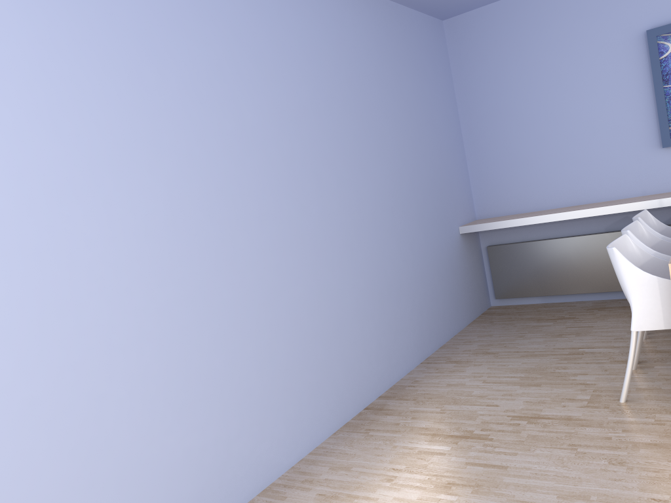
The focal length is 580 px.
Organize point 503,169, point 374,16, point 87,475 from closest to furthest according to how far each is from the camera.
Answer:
1. point 87,475
2. point 374,16
3. point 503,169

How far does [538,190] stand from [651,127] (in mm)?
990

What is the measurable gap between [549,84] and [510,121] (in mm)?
432

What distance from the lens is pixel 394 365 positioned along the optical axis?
3910 mm

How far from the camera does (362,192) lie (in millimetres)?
3809

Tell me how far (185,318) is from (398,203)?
2.14m

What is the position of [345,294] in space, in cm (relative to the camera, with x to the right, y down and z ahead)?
(6, 26, 351)

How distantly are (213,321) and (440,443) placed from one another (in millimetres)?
1276

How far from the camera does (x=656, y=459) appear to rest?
7.77 ft

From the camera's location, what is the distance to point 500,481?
95.7 inches

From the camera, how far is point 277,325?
2.97 metres

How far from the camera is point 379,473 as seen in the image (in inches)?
106

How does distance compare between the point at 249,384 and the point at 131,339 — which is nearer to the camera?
the point at 131,339

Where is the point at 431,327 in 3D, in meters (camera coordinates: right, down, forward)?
(0.73, 0.58, 4.44)

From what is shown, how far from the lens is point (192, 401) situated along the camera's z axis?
2.46 metres

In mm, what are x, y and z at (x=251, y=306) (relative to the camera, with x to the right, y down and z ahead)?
(-406, 269, 2825)

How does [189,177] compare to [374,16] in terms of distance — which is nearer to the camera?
[189,177]

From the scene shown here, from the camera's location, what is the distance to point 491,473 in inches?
98.6

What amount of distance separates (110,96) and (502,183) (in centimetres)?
385

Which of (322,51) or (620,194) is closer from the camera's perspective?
(322,51)

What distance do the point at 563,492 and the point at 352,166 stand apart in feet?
7.33

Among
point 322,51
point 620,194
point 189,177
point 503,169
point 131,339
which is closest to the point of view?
point 131,339

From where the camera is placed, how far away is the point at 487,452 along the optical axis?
2.70 metres
